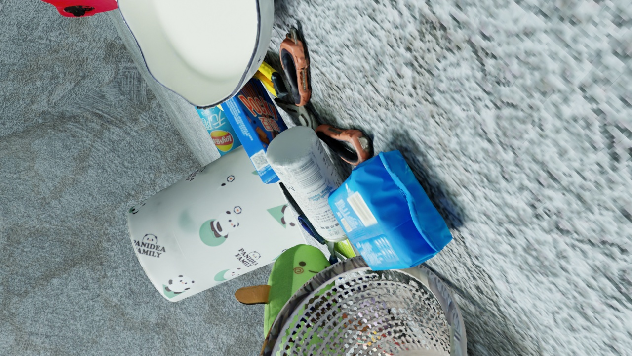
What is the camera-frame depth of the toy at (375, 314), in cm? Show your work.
Opposite edges: (361, 286), (361, 343)
Physical span across the line of sight: about 9.0 cm
Span in pixels = 343 - 286 = 57 px
Focal length: about 450 px
Depth = focal length * physical span / span in pixels = 450 * 9.0 / 57 = 71.1 cm
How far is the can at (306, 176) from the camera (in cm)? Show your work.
Opposite edges: (278, 134), (346, 238)
Physical span across the line of sight: about 14.0 cm
Span in pixels = sqrt((346 - 278)^2 + (238 - 134)^2) = 124 px
Depth = focal length * physical span / span in pixels = 450 * 14.0 / 124 = 50.8 cm
